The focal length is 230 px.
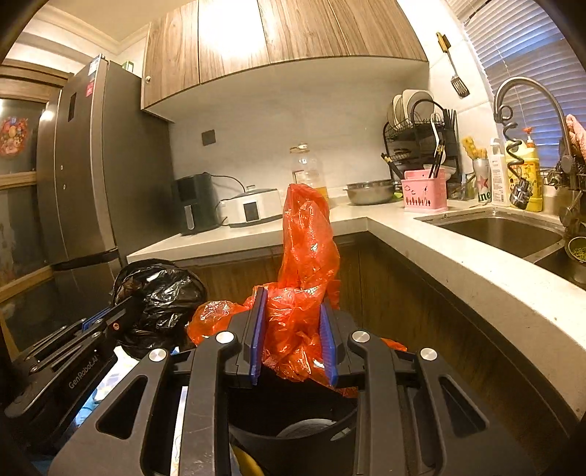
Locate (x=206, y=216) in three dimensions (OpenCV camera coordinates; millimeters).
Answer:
(-439, -122, 1113)

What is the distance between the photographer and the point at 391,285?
622 mm

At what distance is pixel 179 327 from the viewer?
14.2 cm

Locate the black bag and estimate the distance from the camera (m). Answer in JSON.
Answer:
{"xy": [161, 293], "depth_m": 0.151}

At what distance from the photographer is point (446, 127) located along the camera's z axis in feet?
2.54

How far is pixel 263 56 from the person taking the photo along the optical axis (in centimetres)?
79.4

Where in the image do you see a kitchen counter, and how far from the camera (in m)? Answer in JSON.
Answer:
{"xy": [458, 264], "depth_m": 0.238}

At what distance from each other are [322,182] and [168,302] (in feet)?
3.33

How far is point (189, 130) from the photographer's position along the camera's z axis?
1.23 metres

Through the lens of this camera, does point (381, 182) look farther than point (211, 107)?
No

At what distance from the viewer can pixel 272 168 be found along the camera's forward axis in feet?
4.12

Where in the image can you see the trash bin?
(293, 439)

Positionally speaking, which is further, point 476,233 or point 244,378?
point 476,233

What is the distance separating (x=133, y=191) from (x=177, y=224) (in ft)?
1.34

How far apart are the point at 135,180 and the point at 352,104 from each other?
1273 mm

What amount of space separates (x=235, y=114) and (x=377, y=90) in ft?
2.95

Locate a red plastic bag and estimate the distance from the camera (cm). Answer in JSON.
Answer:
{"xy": [304, 256], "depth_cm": 14.4}

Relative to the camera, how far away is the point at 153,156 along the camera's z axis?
3.440 feet

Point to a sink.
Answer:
(505,231)

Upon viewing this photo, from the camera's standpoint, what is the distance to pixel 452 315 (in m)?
0.29

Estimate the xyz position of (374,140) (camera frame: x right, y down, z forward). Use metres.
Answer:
(0.492, -0.592, 1.197)

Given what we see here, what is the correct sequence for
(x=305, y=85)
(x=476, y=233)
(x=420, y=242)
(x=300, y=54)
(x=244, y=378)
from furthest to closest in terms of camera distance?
(x=305, y=85) > (x=300, y=54) > (x=476, y=233) > (x=420, y=242) > (x=244, y=378)
